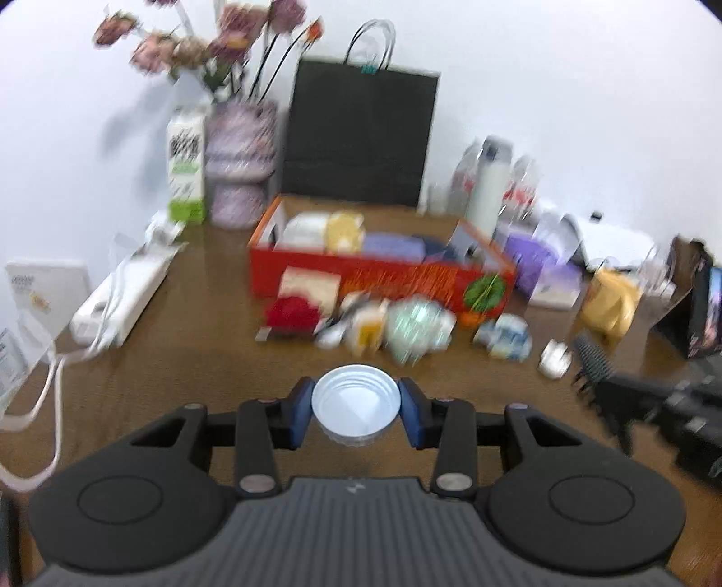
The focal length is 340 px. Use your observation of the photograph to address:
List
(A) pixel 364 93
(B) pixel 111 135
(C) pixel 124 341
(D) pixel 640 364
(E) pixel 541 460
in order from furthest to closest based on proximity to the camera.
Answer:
1. (B) pixel 111 135
2. (A) pixel 364 93
3. (D) pixel 640 364
4. (C) pixel 124 341
5. (E) pixel 541 460

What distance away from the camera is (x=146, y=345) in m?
0.291

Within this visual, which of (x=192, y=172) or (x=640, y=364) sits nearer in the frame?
(x=640, y=364)

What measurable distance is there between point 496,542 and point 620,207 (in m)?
1.077

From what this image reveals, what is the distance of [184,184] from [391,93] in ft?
1.352

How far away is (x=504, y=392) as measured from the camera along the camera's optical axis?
30.4 centimetres

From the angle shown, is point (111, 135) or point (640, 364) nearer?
point (640, 364)

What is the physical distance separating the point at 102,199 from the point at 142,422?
702 mm

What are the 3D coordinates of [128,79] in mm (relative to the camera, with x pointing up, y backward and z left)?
(495, -493, 509)

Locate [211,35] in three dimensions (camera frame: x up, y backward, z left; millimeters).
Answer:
(536, -471, 294)

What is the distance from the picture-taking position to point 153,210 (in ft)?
2.157

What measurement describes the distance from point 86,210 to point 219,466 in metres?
0.808

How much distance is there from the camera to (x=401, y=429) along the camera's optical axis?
25.4cm

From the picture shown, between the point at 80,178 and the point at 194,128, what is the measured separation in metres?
0.400

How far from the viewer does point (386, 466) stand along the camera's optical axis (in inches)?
8.77

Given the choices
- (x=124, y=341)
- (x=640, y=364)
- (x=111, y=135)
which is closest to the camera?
(x=124, y=341)

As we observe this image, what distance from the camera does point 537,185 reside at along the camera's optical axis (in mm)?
670

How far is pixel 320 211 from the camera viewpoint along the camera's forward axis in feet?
1.796

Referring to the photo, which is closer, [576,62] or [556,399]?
[556,399]

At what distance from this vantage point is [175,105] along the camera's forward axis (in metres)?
0.547

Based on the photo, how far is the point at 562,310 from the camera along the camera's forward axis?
0.479 meters

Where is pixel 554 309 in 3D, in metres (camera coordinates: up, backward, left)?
(-0.012, -0.479, -0.316)

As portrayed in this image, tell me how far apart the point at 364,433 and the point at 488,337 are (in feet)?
0.904
